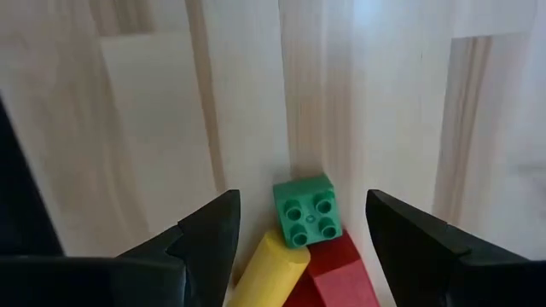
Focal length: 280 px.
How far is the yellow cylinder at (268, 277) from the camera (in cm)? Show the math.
Physical span: about 3.0 cm
Endpoints: (246, 265), (291, 291)
Apparent span = sqrt((291 - 246)^2 + (291 - 265)^2) = 52 px
Distance from the camera = focal length * physical span / apparent span = 280 * 3.0 / 52 = 16.2 cm
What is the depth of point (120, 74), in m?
0.13
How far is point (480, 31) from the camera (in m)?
0.14
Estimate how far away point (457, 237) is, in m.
0.07
